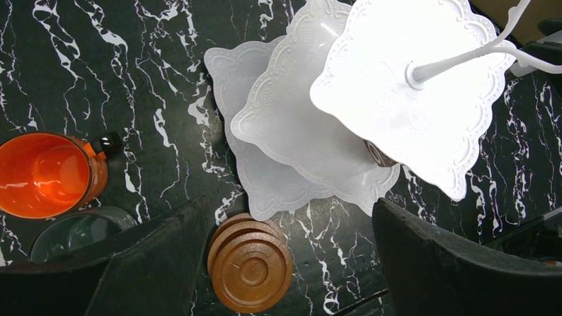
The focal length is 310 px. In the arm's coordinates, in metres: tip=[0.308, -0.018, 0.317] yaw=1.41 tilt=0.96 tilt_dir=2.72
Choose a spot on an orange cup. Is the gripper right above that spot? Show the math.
Orange cup: pixel (53, 167)
Going straight down, the gripper lands at: (219, 182)
Gap right in the image ≈ -0.196 m
Gap up in the image ≈ 0.020 m
Image right, in the arm's axes = (cos(yaw), sin(yaw)) = (cos(1.41), sin(1.41)) = (0.160, 0.987)
Image up, in the arm's axes = (-sin(yaw), cos(yaw)) = (-0.987, 0.160)
Move = gap right * image right + gap up * image up = -0.196 * (0.160, 0.987) + 0.020 * (-0.987, 0.160) = (-0.051, -0.190) m
New position = tip + move = (0.308, -0.018) + (-0.051, -0.190) = (0.257, -0.208) m
Distance to move = sqrt((-0.051)^2 + (-0.190)^2) = 0.197 m
Lined up (within 0.02 m)? 0.197 >= 0.02, so no
